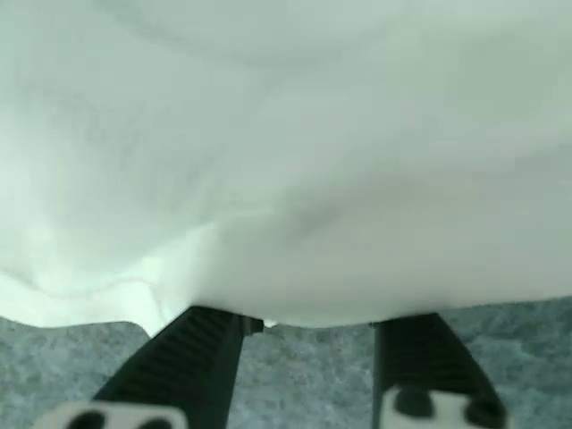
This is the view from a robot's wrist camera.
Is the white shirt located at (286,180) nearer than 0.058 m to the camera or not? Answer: No.
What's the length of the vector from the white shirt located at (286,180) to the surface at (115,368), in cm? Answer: Around 9.9 cm.
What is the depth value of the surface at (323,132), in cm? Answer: That's 11.8 cm.
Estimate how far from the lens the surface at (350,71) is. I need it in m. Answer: The surface at (350,71) sits about 0.111 m away.
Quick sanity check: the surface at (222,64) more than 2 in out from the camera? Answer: Yes.
